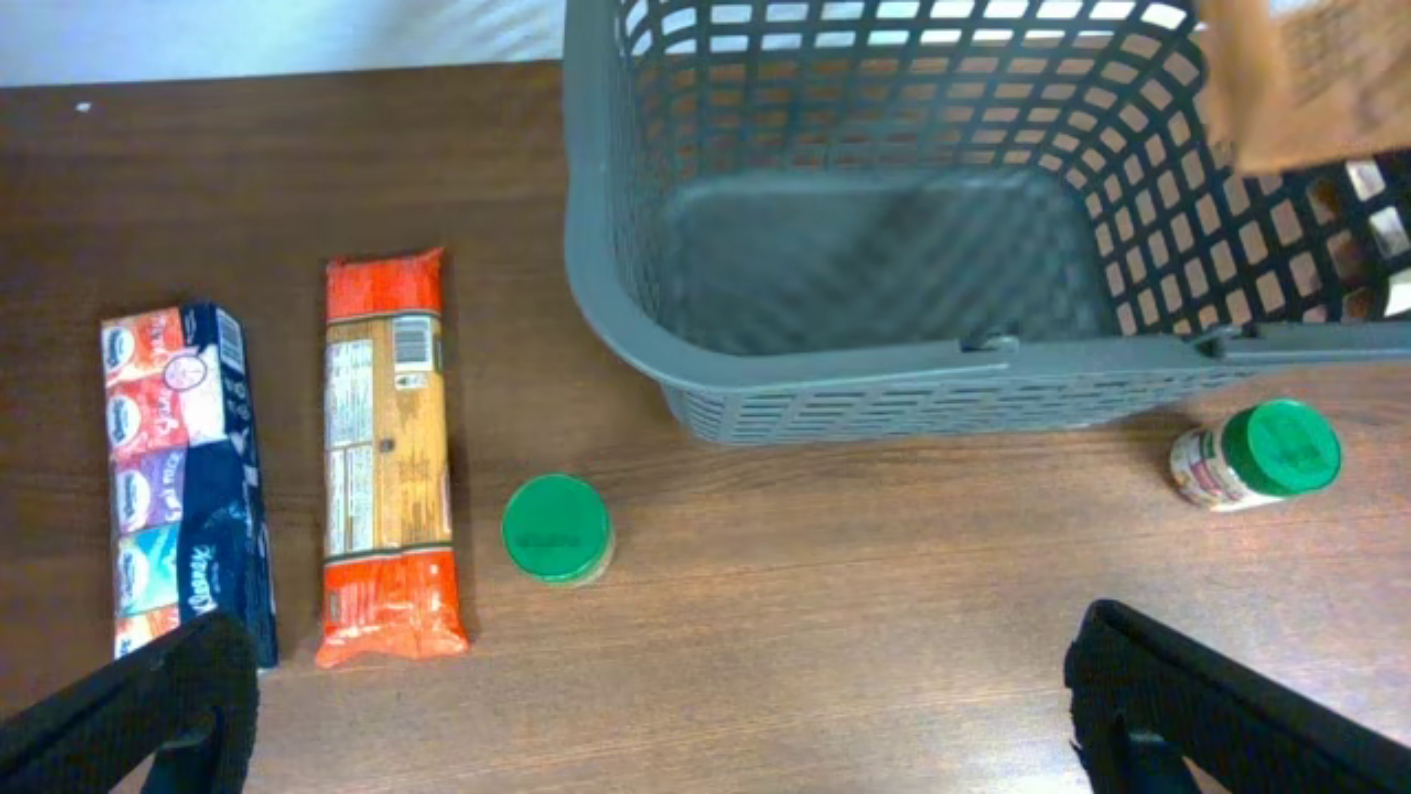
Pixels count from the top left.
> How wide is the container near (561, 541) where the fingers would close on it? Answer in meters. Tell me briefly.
The true width of the container near (561, 541) is 0.067 meters.
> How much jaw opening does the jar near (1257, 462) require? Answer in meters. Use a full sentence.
The width across the jar near (1257, 462) works out to 0.068 meters.
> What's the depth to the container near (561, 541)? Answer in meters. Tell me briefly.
The camera depth at the container near (561, 541) is 0.444 meters.
